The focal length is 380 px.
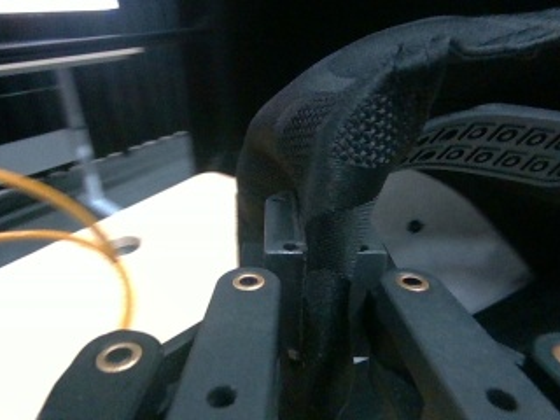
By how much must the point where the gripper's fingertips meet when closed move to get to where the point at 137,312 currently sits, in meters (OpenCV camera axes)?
(-0.162, 0.104, 0.292)

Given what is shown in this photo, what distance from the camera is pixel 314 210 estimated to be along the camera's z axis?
8.3 cm

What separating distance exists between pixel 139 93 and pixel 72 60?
125.0 cm

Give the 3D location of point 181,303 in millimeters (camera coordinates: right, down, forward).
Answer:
(-110, 104, 417)

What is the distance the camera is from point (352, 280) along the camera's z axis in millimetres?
83

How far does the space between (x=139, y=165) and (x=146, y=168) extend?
0.197 feet

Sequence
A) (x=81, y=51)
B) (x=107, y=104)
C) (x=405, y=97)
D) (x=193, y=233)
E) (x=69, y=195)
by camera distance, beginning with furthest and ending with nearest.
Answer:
1. (x=107, y=104)
2. (x=69, y=195)
3. (x=81, y=51)
4. (x=193, y=233)
5. (x=405, y=97)

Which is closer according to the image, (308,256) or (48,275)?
(308,256)

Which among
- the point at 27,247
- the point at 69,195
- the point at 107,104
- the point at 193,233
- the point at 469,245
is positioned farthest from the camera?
the point at 107,104

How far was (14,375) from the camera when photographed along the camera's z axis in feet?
1.10

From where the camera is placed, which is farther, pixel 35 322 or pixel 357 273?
pixel 35 322

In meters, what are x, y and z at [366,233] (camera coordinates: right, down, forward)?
(0.019, 0.005, 0.084)

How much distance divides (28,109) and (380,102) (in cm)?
217.1

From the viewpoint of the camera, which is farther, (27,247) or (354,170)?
(27,247)

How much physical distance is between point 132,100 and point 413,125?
247.1cm

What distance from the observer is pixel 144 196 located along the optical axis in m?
1.89

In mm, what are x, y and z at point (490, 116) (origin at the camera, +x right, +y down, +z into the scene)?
(59, -26, 106)

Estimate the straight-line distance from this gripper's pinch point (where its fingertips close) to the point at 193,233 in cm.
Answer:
44.7

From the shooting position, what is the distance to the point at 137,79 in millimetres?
2260

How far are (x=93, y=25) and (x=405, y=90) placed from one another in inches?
65.43

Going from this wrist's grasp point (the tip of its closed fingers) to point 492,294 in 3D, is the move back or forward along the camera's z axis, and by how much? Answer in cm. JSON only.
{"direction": "forward", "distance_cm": 7.0}

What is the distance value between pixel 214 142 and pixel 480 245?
1490 mm

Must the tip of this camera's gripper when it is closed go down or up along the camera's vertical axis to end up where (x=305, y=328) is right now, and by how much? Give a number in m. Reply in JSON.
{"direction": "down", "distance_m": 0.020}

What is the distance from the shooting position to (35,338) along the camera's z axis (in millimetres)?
372

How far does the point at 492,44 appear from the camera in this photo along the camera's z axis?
0.275 feet

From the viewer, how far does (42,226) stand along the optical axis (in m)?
1.69

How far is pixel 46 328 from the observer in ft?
1.26
